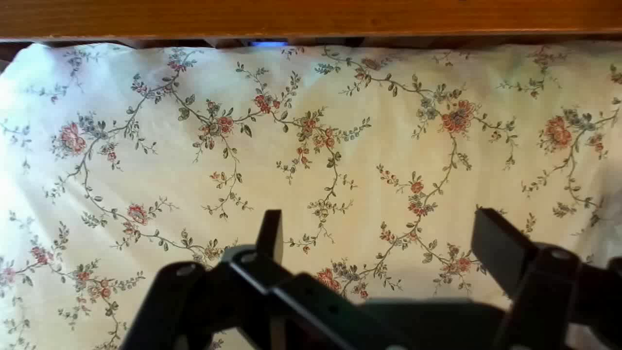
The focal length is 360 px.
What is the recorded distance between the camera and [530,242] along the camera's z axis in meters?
0.130

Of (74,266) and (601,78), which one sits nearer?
(601,78)

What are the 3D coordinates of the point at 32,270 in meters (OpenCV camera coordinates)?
(-0.358, 0.119, 0.454)

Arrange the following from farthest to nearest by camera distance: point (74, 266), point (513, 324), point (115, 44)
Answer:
point (74, 266), point (115, 44), point (513, 324)

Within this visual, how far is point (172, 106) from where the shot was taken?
42.3 centimetres

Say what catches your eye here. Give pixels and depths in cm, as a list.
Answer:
- wooden footboard [311,19]: 36.0 cm
- flowered bedspread [369,160]: 42.9 cm

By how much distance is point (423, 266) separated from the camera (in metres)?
0.451

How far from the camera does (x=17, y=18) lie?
14.43 inches

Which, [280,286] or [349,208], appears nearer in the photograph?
[280,286]

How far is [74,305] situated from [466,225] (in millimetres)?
508

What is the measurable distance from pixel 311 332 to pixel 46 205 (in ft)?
1.593

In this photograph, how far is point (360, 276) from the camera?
1.485 ft

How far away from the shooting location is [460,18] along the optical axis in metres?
0.359

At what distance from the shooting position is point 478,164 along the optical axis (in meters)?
0.430

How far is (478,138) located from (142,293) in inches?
18.14

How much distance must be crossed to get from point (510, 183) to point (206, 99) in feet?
1.245

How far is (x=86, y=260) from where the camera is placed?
45.1cm

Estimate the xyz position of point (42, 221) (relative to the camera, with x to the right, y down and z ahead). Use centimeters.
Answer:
(-33.8, 5.5, 44.5)
